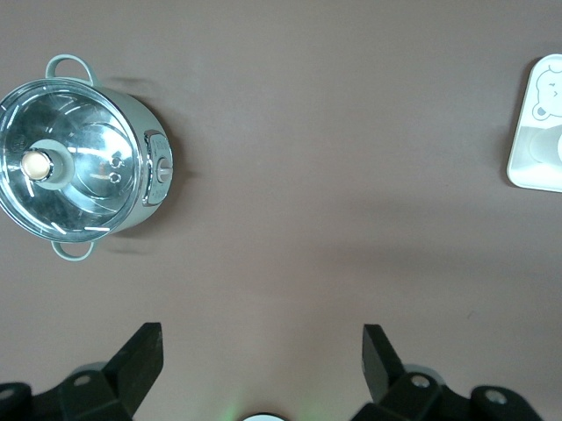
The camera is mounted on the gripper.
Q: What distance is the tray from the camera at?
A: About 582 mm
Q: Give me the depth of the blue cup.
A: No blue cup visible
